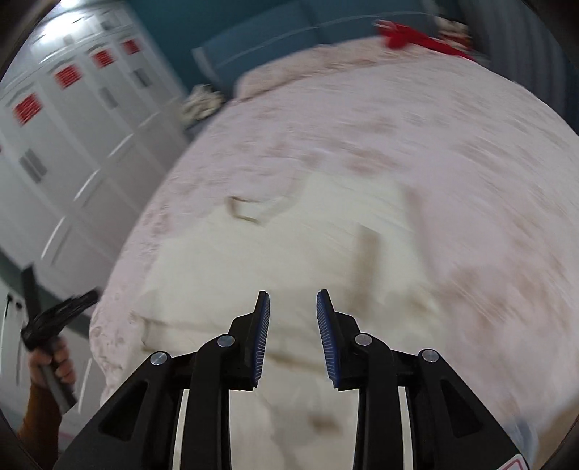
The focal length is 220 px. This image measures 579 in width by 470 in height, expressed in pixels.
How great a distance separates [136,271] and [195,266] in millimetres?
299

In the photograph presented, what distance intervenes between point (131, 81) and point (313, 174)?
6.318ft

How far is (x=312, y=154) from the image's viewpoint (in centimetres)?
50.7

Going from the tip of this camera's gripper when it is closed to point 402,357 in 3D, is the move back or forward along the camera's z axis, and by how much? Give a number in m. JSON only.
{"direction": "back", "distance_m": 0.057}

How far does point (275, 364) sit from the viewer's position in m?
0.235

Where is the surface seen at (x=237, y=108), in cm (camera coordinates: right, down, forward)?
(-33.1, -83.7, 118.9)

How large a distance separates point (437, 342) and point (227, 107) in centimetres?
173.8

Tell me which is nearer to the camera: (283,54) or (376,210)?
(376,210)

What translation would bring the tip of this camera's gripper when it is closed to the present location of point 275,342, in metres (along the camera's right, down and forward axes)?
(-0.020, 0.083, 0.122)

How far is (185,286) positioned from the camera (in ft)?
1.230

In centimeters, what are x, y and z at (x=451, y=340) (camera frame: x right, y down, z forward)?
(17.7, 10.7, 18.4)

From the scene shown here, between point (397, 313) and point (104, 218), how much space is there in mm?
1536

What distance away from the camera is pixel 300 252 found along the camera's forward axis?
0.322m

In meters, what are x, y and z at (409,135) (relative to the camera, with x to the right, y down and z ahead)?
(0.269, -0.246, 0.416)

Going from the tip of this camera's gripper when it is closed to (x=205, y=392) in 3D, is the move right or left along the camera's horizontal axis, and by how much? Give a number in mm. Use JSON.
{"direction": "left", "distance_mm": 28}

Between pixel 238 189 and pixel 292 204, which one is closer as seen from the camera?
pixel 292 204

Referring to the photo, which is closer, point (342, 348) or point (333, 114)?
point (342, 348)

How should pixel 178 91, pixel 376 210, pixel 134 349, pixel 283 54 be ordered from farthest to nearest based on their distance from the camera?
pixel 178 91
pixel 283 54
pixel 134 349
pixel 376 210

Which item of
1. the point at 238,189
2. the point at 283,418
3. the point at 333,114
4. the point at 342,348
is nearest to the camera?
the point at 342,348

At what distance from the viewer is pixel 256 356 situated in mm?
77

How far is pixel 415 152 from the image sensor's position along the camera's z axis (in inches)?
14.79

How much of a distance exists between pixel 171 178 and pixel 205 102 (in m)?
1.186

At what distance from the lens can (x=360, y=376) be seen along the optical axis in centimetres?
6.6

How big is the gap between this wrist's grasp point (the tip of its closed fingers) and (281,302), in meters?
0.158

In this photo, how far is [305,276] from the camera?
29.3cm

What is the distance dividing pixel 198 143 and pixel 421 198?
109.3cm

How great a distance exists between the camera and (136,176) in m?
1.285
